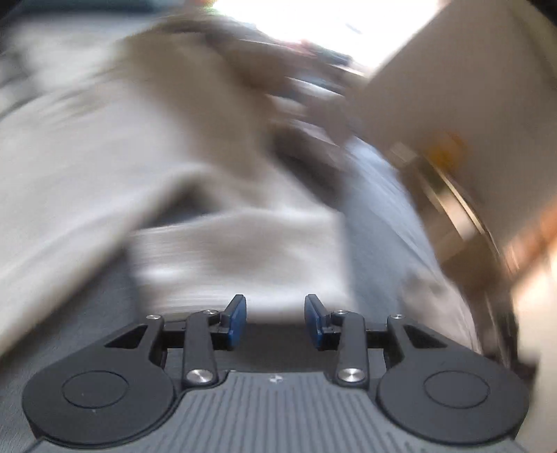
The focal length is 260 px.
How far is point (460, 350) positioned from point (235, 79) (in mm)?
427

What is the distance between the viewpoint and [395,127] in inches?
61.89

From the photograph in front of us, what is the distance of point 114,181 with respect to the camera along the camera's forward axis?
200 mm

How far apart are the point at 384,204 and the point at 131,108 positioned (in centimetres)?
55.5

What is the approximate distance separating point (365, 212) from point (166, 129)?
372mm

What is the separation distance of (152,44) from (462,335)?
67.7cm

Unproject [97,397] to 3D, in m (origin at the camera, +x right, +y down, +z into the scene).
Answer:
(-0.044, 0.038, 0.042)

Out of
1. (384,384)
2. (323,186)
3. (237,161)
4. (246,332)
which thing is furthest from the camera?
(323,186)

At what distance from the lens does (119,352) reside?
0.201ft

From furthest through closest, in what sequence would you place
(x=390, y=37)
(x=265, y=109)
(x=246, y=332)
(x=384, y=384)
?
(x=390, y=37) → (x=265, y=109) → (x=246, y=332) → (x=384, y=384)

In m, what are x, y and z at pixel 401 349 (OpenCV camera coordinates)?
(0.037, 0.033, 0.067)

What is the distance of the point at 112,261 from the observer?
0.16 m

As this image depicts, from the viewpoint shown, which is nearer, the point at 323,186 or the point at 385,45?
the point at 323,186

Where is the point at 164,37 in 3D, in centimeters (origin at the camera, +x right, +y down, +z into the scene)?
(-20.2, -35.7, 31.9)

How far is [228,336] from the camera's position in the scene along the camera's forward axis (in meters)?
0.09

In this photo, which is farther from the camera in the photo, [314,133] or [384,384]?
[314,133]

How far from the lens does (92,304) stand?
0.14 metres

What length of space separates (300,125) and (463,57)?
5.961ft

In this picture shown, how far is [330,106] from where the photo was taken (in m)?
0.49

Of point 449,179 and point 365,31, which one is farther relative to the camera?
point 365,31

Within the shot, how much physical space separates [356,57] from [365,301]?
1968mm

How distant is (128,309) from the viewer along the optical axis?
0.489 feet

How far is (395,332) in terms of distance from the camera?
0.258ft
